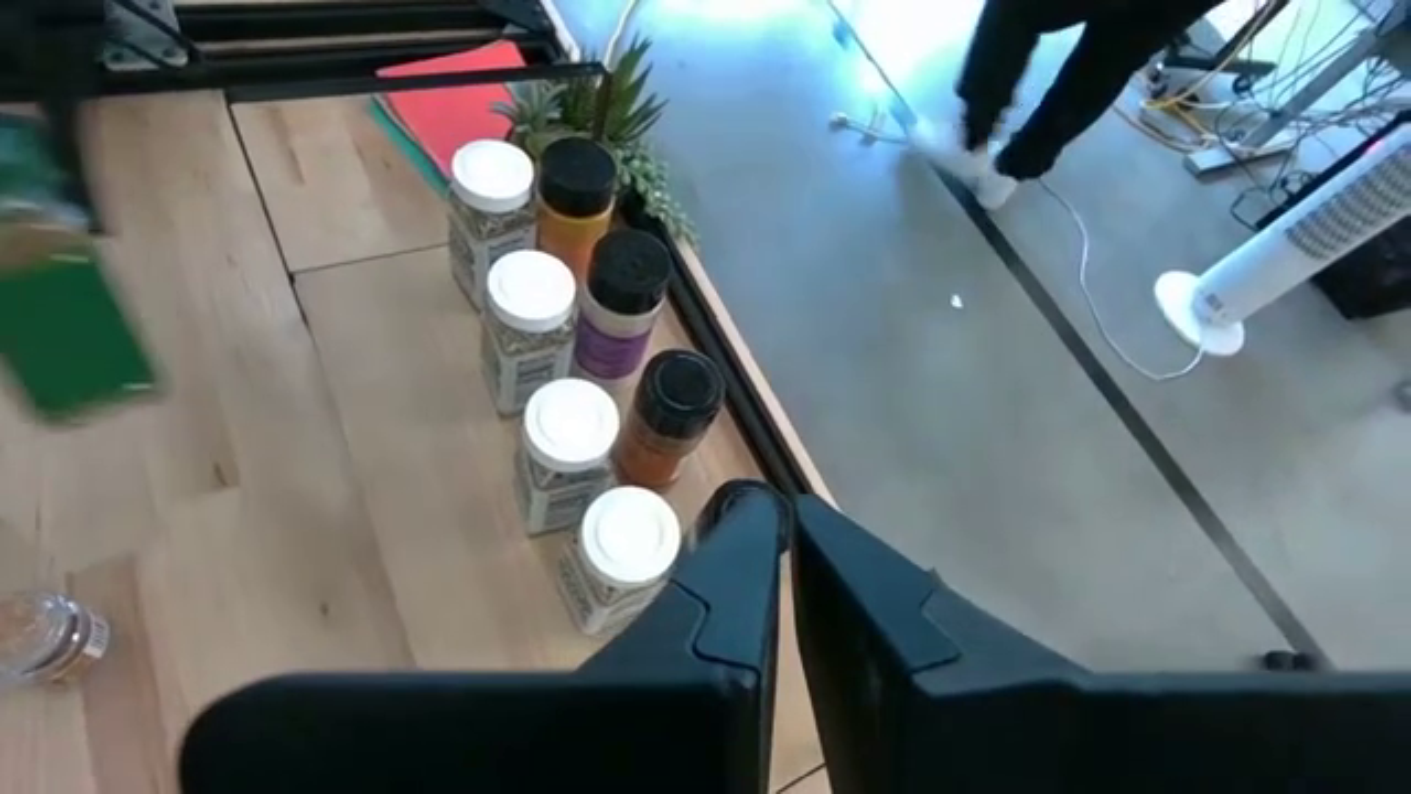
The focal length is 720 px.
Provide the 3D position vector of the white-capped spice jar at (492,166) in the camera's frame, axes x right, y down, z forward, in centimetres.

(-12.7, -13.1, 40.0)

